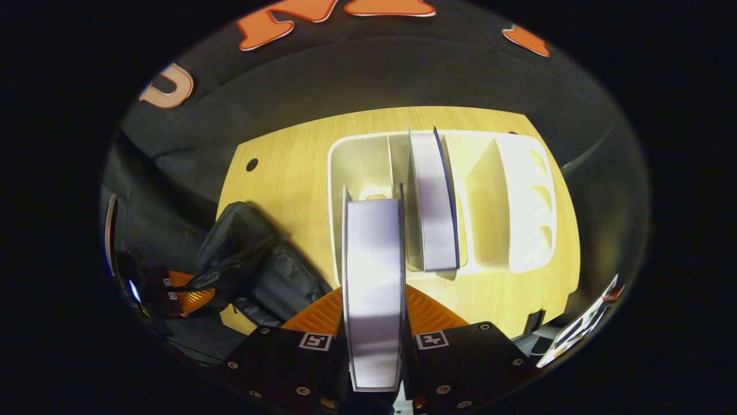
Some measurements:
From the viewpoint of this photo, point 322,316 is 9.2 centimeters away.
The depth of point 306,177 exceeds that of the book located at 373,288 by 36.3 centimeters.
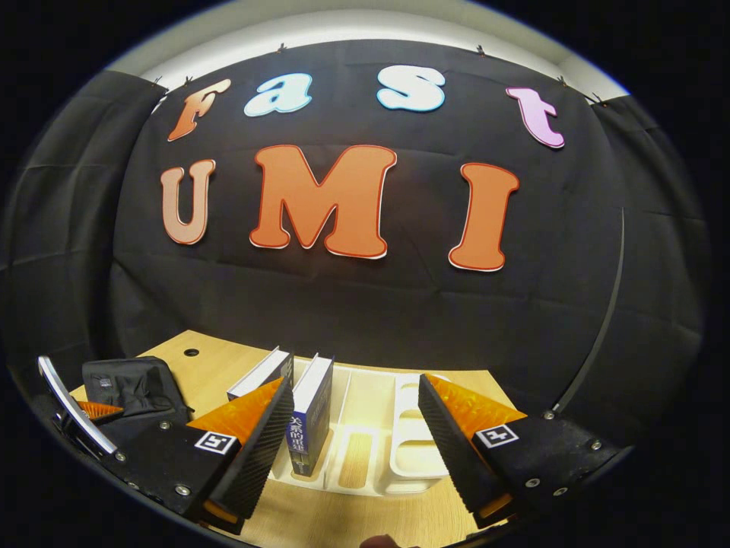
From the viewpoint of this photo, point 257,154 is 52.6 centimeters away.
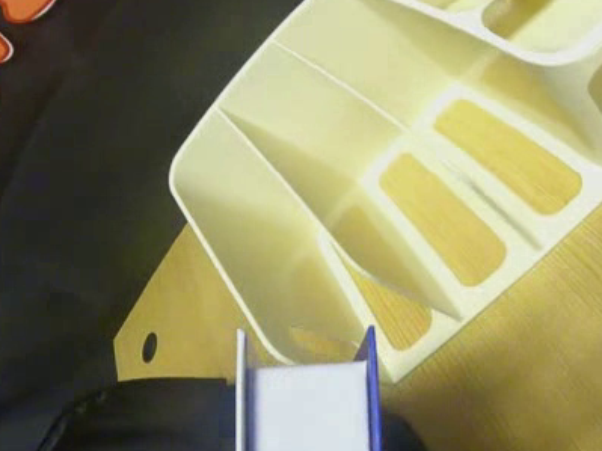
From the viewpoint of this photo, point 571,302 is 27.2 centimeters away.
